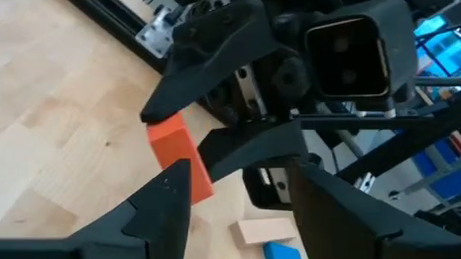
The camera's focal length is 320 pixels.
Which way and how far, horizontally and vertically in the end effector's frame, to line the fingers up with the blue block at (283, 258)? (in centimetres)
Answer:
It's 8.4 cm right and 24.5 cm down.
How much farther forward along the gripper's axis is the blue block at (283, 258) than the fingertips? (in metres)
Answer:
About 0.225 m, forward only.
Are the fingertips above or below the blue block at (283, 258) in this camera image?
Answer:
In the camera image, the fingertips are above the blue block at (283, 258).
